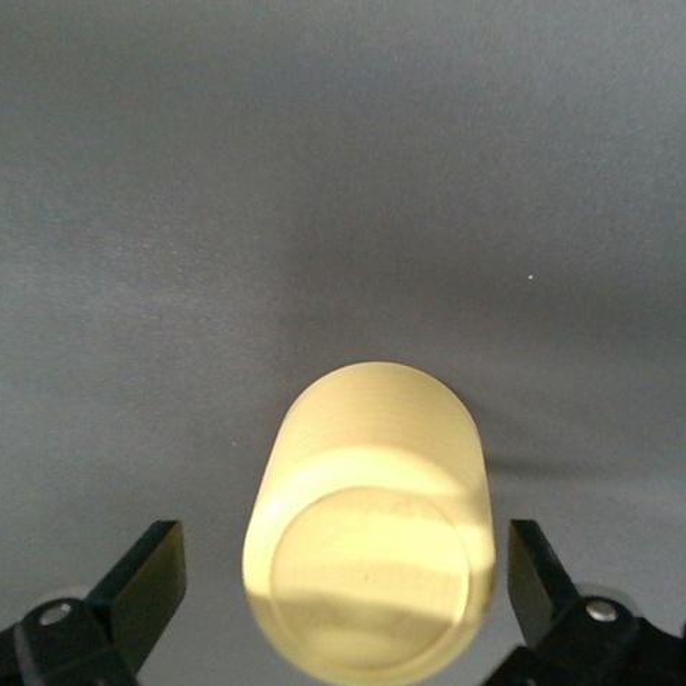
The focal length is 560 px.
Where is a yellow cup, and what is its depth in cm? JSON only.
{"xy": [369, 546], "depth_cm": 12.3}
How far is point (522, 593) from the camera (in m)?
0.134
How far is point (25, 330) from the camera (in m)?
0.201
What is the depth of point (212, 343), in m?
0.199
